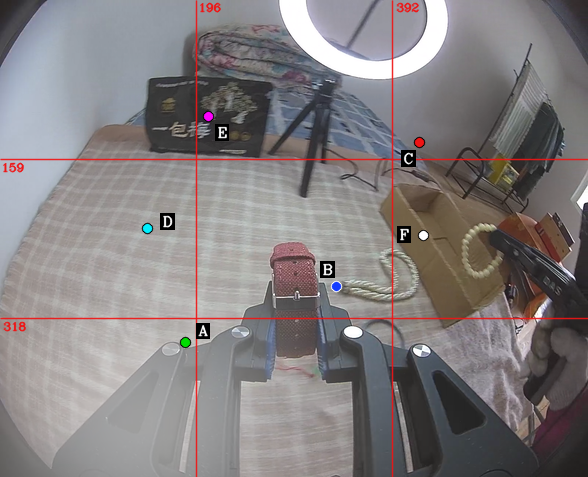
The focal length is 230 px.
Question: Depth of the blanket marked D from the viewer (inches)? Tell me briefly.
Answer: I'd say 9.8 in.

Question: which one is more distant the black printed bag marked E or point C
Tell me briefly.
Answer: Point C, it's more distant.

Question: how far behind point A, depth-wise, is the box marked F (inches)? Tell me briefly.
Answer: The box marked F sits 4.7 in further back.

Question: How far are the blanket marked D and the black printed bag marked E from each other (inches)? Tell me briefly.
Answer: My estimate is 8.8 in.

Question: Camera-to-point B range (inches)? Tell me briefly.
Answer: 10.7 in, roughly.

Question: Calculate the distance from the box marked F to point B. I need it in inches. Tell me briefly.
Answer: Around 6.2 in.

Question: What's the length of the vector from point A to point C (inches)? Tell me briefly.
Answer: 83.7 in or so.

